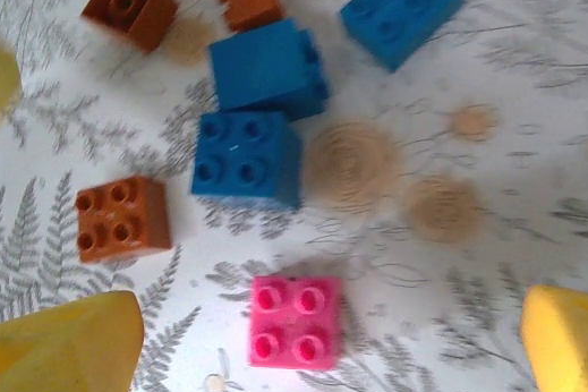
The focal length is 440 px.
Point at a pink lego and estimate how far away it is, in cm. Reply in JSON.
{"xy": [295, 322], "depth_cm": 15.8}
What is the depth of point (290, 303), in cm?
16.1
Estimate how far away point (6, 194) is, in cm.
22.0
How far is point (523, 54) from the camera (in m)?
0.189
